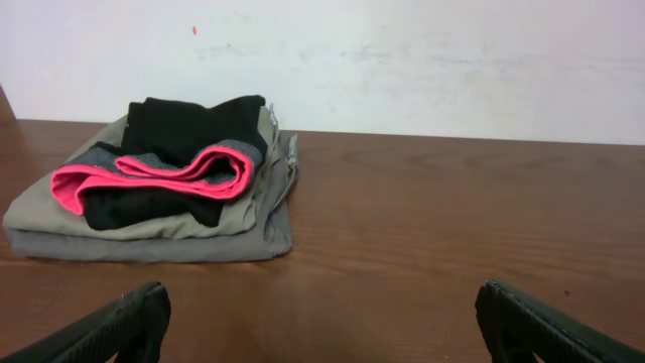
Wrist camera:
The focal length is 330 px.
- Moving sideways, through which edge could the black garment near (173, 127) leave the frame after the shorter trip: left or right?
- left
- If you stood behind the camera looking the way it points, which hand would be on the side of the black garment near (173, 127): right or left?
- left
